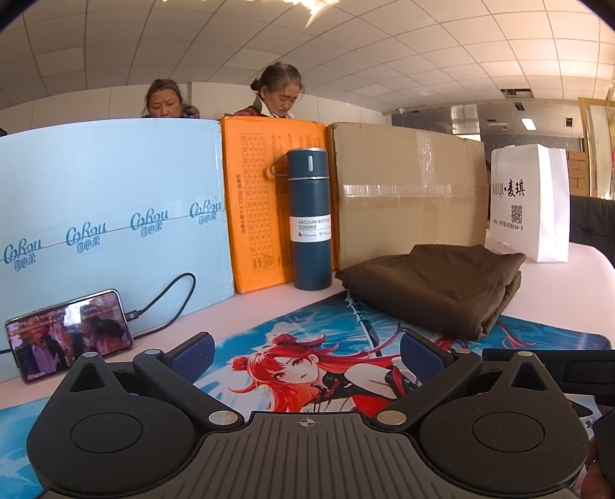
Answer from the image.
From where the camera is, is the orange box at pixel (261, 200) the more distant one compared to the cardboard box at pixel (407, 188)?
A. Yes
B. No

B

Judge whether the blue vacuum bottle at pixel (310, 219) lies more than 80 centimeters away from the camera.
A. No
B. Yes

A

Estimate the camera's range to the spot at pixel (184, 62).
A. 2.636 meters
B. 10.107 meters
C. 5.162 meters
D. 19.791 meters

A

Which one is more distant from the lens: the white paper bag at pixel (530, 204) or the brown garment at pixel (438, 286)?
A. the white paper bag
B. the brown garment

A

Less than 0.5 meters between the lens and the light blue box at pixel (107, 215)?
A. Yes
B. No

A

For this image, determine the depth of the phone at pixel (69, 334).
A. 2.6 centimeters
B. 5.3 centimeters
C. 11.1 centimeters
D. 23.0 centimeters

D

